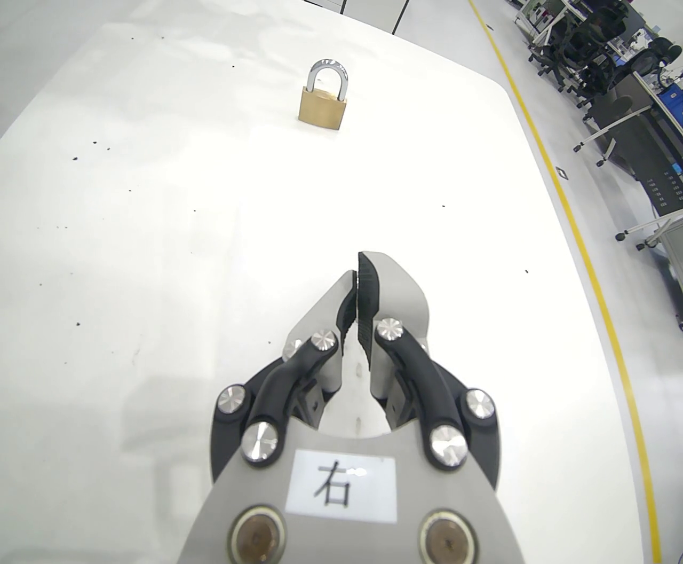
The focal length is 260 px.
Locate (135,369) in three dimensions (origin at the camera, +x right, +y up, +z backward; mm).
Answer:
(-126, -60, -142)

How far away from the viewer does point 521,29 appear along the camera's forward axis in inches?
145.16

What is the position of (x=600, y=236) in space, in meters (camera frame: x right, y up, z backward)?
(1.928, 0.240, -1.844)

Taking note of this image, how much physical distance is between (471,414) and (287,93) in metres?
0.337

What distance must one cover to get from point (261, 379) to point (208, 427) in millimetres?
98

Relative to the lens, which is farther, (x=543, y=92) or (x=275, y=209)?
(x=543, y=92)

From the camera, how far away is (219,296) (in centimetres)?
17.3

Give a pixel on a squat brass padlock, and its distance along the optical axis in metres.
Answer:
(323, 101), 0.251 metres

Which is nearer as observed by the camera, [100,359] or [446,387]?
[446,387]

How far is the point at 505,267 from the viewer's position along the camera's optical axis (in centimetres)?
26.8

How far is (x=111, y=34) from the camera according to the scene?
25.1cm

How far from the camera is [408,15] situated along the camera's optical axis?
2.371m

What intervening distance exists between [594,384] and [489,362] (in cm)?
14.1

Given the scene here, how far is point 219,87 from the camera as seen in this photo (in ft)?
0.845

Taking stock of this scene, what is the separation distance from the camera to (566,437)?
20.8 centimetres

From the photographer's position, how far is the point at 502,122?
1.319ft

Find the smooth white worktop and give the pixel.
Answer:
(160, 213)

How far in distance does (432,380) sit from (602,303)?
213.9 cm

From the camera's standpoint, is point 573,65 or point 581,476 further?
point 573,65
